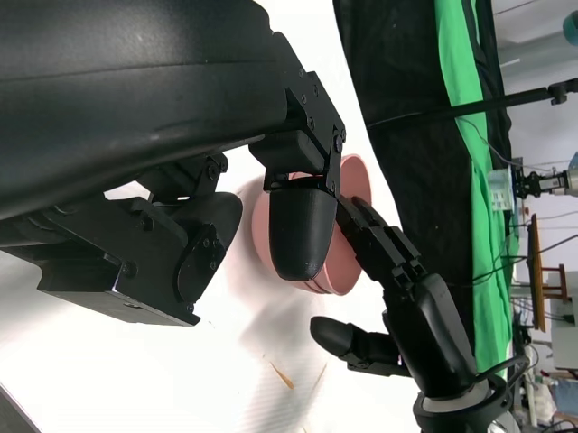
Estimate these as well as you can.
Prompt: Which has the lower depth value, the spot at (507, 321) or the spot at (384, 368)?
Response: The spot at (384, 368).

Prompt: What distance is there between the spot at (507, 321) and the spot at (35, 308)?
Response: 127.6 cm.

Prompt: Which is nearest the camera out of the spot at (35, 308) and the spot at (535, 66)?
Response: The spot at (35, 308).

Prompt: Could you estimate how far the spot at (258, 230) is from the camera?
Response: 30.5 cm.

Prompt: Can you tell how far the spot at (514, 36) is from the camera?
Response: 155.7 cm.

